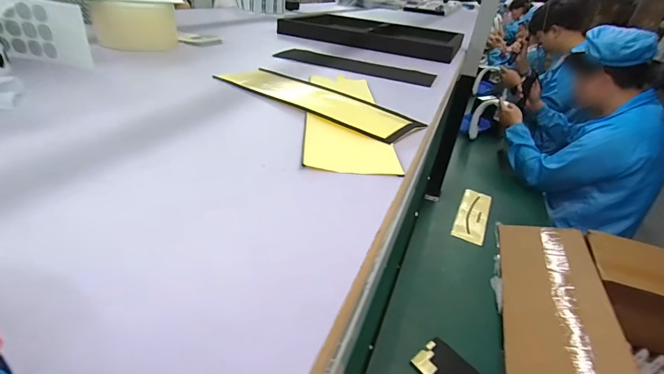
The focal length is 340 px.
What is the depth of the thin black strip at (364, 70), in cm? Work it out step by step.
Endpoints: (281, 52), (434, 81)
Physical size ≈ 28.7 cm
Size in pixels = √((434 − 281)² + (81 − 52)²) = 156 px
Distance from the camera = focal length × physical size / size in pixels = 340 × 28.7 / 156 = 62.6 cm
